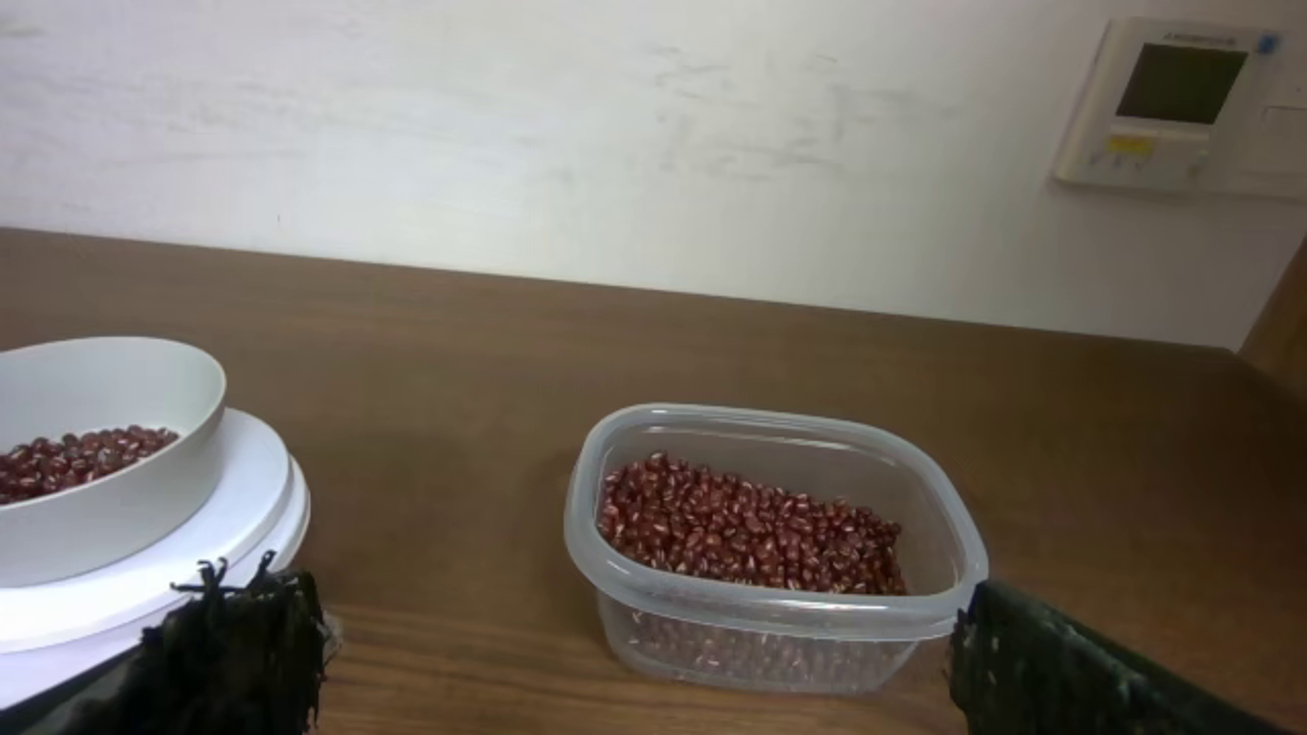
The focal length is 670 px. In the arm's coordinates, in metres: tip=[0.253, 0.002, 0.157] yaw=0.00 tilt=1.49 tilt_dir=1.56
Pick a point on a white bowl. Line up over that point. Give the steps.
White bowl: pixel (111, 380)
Going straight down, the gripper lands: below the picture
Error right in the picture ≈ -0.244 m
Error up in the picture ≈ 0.197 m
Picture right, in the arm's axes = (cos(yaw), sin(yaw)) = (cos(0.00), sin(0.00)) = (1.000, 0.000)
Picture up, in the arm's axes = (-sin(yaw), cos(yaw)) = (0.000, 1.000)
Move = error right × picture right + error up × picture up = -0.244 × (1.000, 0.000) + 0.197 × (0.000, 1.000) = (-0.244, 0.197) m
Target = tip + move = (0.253, 0.002) + (-0.244, 0.197) = (0.009, 0.199) m
Distance to move = √((-0.244)² + 0.197²) = 0.314 m
Already lined up (within 0.02 m)? 0.314 ≥ 0.02, so no
